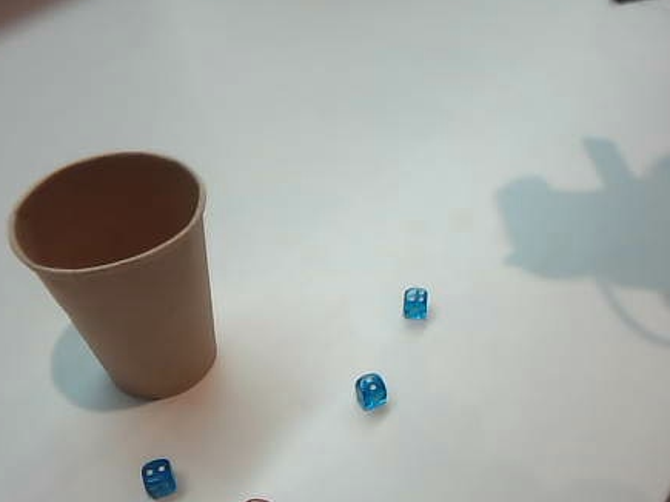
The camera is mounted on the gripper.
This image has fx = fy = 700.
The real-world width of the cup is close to 2.7 inches.
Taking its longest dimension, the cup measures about 4.1 inches.
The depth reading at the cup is 12.4 inches.
